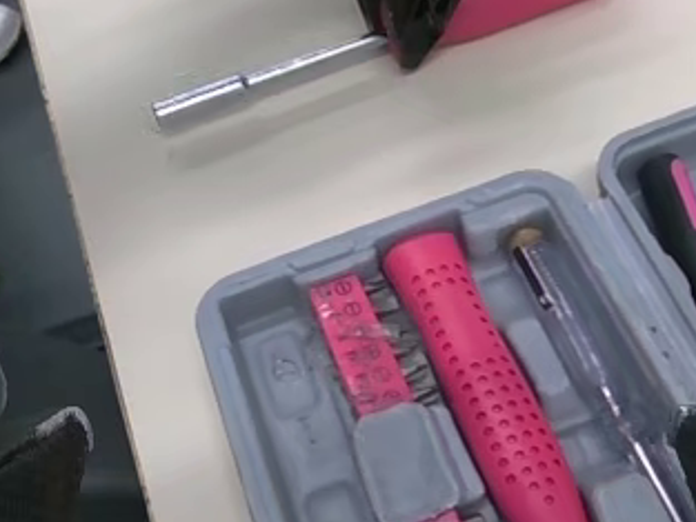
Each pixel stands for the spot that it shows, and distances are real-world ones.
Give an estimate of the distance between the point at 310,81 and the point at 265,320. 4 inches
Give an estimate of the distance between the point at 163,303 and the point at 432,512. 5 inches
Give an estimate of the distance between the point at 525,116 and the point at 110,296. 6 inches
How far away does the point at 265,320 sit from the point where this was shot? 11 inches
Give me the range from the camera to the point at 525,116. 12 inches
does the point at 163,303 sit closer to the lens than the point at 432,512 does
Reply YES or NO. NO
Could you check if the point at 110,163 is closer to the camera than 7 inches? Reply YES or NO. NO
